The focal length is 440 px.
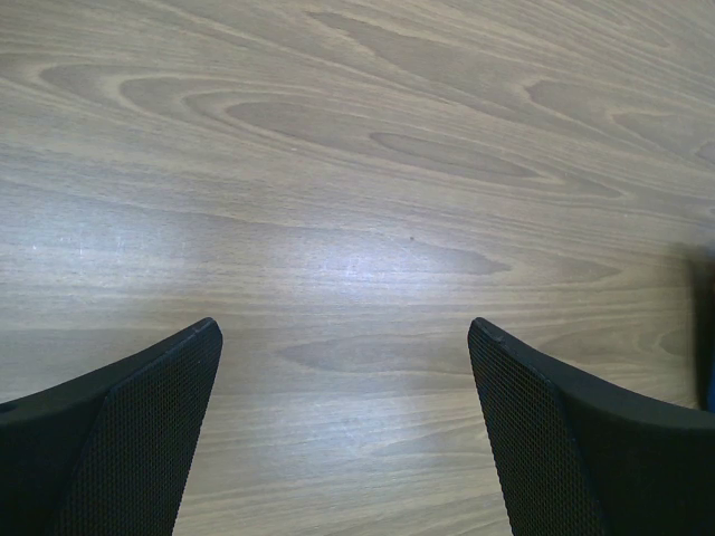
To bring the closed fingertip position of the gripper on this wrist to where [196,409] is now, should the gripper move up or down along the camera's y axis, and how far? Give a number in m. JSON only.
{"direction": "down", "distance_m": 0.021}

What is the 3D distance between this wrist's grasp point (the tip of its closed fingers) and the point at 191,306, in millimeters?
134

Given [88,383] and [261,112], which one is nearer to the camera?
[88,383]

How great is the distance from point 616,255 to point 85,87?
1.402ft

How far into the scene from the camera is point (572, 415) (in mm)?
77

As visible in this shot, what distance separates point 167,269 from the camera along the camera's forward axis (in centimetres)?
24.4

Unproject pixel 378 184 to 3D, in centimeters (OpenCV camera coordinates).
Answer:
(1.2, -6.1, 30.1)

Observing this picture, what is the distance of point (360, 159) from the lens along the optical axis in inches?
11.66

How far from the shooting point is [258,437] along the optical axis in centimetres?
26.2

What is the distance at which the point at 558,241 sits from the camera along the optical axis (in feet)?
1.215

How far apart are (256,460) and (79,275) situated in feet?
0.472

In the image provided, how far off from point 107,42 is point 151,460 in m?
0.234

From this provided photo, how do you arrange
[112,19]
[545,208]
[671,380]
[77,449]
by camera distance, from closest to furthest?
[77,449]
[112,19]
[545,208]
[671,380]

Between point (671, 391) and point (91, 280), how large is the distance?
1.660 feet

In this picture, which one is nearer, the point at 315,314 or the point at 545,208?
the point at 315,314

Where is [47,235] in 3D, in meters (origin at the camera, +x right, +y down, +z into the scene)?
(-0.160, -0.020, 0.222)

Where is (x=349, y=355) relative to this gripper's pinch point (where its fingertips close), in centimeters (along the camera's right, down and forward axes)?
(-0.1, 3.5, 13.9)

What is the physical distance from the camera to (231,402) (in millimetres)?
256

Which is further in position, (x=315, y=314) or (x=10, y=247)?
(x=315, y=314)

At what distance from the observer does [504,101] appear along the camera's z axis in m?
0.351

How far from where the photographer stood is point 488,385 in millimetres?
128

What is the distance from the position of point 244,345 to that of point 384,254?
0.111 meters

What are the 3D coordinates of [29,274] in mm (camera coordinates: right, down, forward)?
(-167, 0, 218)

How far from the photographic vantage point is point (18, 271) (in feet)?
0.709

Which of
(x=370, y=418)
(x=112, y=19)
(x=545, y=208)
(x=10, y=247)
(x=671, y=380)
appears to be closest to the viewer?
(x=10, y=247)

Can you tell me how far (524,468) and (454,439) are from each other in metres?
0.236

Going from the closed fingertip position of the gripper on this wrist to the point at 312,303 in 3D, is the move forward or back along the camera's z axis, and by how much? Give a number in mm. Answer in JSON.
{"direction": "forward", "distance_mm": 130}
